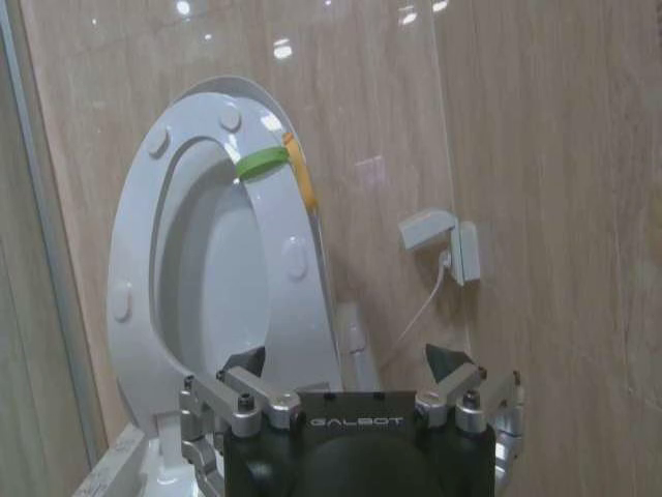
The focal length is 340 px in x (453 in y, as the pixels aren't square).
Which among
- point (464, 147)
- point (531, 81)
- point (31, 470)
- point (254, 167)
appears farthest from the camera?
point (31, 470)

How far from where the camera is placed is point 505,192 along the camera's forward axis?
0.567 metres

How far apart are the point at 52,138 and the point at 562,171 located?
1213 mm

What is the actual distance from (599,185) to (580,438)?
0.253 m

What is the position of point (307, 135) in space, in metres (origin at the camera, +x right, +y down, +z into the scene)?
(-0.064, -0.232, 0.902)

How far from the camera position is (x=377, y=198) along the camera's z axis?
89.7cm

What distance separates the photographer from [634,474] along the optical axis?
1.115 ft

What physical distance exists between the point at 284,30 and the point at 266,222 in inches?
21.54

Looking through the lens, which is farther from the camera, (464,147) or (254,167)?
(464,147)

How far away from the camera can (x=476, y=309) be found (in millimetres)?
788

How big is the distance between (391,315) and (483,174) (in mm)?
372

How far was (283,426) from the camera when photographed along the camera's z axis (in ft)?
0.447

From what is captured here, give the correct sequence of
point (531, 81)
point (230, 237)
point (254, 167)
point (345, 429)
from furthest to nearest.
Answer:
point (230, 237), point (254, 167), point (531, 81), point (345, 429)

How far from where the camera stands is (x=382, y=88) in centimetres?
88.6

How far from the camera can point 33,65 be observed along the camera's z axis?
3.084 ft

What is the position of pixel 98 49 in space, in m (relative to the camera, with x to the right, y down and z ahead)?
(-0.643, -0.417, 0.932)

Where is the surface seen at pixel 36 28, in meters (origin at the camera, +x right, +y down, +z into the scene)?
(-0.817, -0.461, 0.941)

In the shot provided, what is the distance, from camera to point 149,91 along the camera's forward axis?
925 mm

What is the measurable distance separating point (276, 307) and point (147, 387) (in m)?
0.254

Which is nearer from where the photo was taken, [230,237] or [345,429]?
[345,429]

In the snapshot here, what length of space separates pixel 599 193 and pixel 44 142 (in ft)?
4.065

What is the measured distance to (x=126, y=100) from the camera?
93.1 cm
